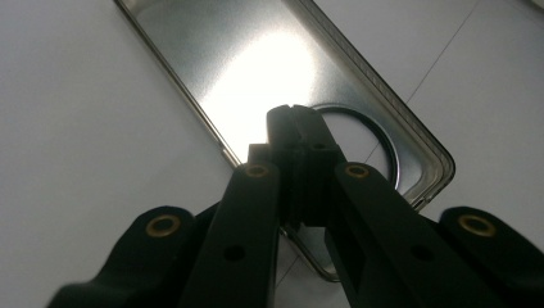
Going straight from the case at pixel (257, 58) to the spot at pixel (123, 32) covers 6.3 centimetres.
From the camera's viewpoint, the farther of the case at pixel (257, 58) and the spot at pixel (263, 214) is the case at pixel (257, 58).
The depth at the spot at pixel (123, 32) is 12.9 centimetres.
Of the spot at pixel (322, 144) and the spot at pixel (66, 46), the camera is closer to the spot at pixel (322, 144).
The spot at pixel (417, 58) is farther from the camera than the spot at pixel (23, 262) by 4.4 centimetres.
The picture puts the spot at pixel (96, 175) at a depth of 11.3 centimetres.
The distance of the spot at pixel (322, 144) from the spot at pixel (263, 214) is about 3.4 centimetres.
